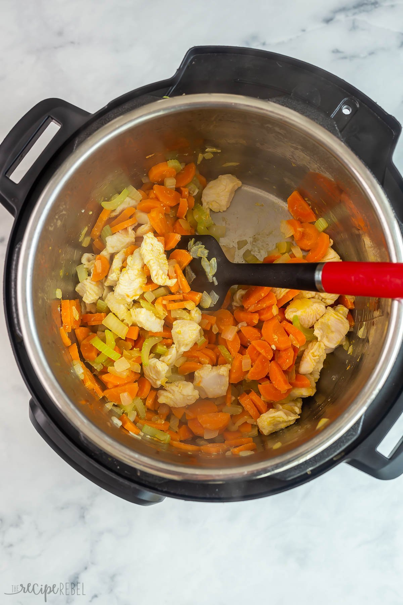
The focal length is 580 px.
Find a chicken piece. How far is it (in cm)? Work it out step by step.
Pixel: (156, 260)
Edges: (145, 233), (165, 285)
Size in the image = √((165 - 145)² + (285 - 233)²) = 56 px
Real size ≈ 3.1 cm
Distance from the camera = focal length × real size / size in the image = 580 × 3.1 / 56 = 32.1 cm
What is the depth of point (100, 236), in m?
0.341
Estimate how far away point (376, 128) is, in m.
0.292
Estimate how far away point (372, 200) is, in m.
0.282
